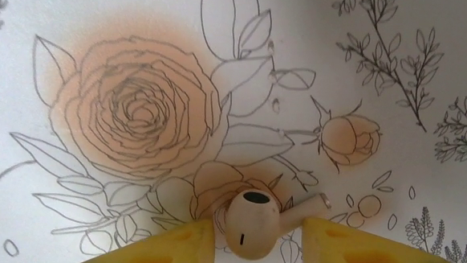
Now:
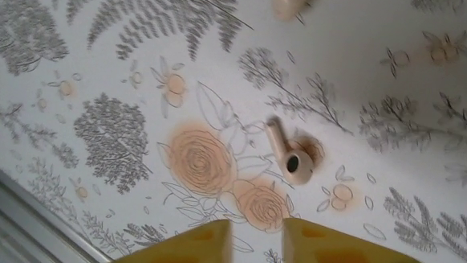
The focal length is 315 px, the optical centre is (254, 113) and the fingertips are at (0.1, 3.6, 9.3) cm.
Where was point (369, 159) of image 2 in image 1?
[424, 168]
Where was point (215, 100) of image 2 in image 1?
out of view
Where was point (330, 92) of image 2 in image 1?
[434, 65]
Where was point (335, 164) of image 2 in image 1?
[381, 167]
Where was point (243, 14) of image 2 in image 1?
out of view
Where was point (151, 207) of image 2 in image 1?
out of view
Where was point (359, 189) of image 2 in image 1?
[391, 204]
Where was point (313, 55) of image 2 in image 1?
out of view
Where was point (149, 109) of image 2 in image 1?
out of view
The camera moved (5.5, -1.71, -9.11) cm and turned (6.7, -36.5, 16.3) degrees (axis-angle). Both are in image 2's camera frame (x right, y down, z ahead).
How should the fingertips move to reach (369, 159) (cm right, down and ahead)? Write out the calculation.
Same point in image 1: (424, 168)
Lens distortion: small
Without the rotation = (424, 168) rotated by (-6.7, 36.5, -16.3) degrees = (980, 132)
Shift in x = 980 - 369 = 611 px
Pixels from centre = 980 - 254 = 726 px
Depth = (focal length * move right - pixels from centre * move ahead) / shift = (315 * 5.5 - 726 * (-9.11)) / 611 = (1732.5 - (-6613.86)) / 611 = 8346.36 / 611 = 13.7 cm
Right of the camera = (x - centre x) * depth / focal length = (369 - 254) * 13.7 / 315 = 5.0 cm
Down from the camera = (y - centre y) * depth / focal length = (159 - 113) * 13.7 / 315 = 2.0 cm
From the fingertips = (right, down, depth) - fingertips = (5.0, 2.0, 13.7) - (0.1, 3.6, 9.3) = (4.9, -1.6, 4.4) cm
Is that point where the fingertips would close? no
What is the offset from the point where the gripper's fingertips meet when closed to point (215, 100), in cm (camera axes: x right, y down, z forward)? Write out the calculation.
Same point in image 1: out of view, so can't triangulate
Estimated depth ≈ 15.6 cm
Right of the camera = (x - centre x) * depth / focal length = (215 - 254) * 15.6 / 315 = -1.9 cm
Down from the camera = (y - centre y) * depth / focal length = (100 - 113) * 15.6 / 315 = -0.6 cm
From the fingertips = (right, down, depth) - fingertips = (-1.9, -0.6, 15.6) - (0.1, 3.6, 9.3) = (-2.0, -4.2, 6.3) cm
Is that point where the fingertips would close? no
